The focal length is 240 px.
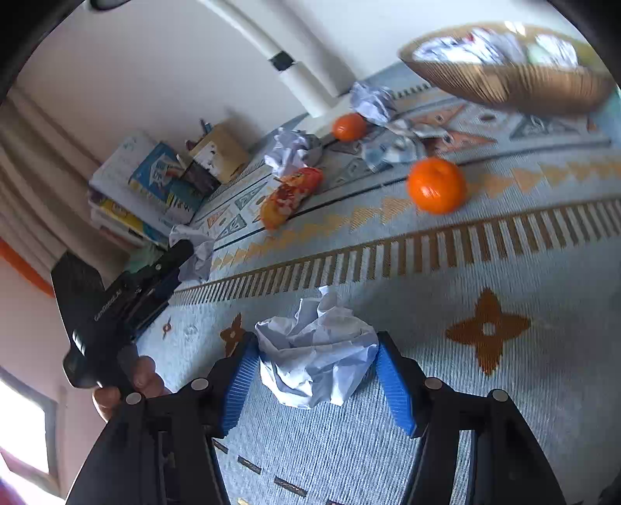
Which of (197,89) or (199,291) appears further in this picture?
(197,89)

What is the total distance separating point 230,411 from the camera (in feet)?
0.234

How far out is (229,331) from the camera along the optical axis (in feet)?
0.705

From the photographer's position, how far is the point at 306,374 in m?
0.102

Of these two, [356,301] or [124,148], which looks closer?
[356,301]

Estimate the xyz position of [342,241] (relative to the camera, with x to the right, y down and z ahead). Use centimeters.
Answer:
(2.3, -2.5, 18.2)

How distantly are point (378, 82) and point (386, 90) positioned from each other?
0.145 m

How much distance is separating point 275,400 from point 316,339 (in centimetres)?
7.1

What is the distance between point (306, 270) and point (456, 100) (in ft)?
0.839

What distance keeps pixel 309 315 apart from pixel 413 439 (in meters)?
0.084

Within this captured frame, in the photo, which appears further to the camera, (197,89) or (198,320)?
(197,89)

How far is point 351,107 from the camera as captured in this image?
235 millimetres

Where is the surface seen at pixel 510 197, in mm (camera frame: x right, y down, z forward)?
(127, -48, 108)

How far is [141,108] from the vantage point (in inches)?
15.12

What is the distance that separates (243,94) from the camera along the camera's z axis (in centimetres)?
37.4

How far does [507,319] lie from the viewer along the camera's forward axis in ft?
0.282

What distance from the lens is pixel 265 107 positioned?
399 millimetres

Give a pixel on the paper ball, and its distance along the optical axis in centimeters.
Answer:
(316, 359), 10.2 centimeters
